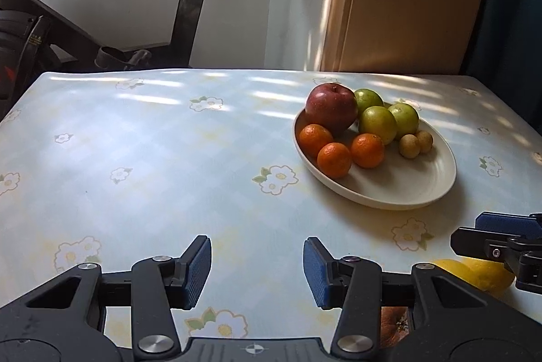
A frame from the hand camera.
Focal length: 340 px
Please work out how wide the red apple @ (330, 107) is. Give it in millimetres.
~59 millimetres
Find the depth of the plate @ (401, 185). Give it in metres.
~0.343 metres
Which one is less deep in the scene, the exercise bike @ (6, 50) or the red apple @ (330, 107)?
the red apple
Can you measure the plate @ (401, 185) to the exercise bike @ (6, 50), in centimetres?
~97.1 centimetres
